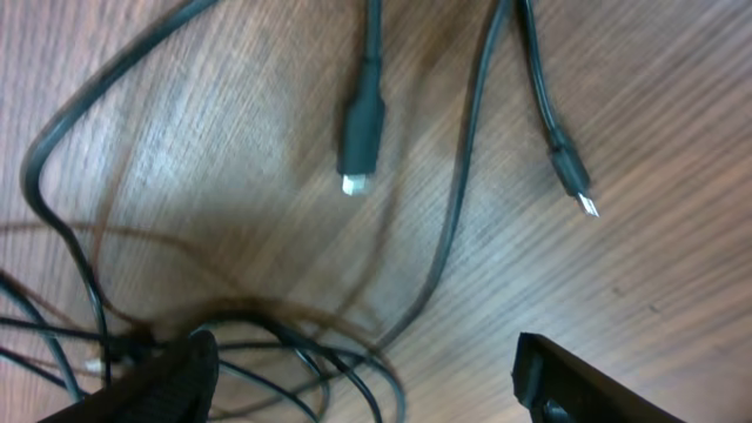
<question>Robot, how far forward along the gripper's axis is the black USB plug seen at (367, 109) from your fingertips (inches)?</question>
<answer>Approximately 1.5 inches.</answer>
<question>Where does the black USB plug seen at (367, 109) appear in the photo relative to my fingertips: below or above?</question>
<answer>Above.</answer>
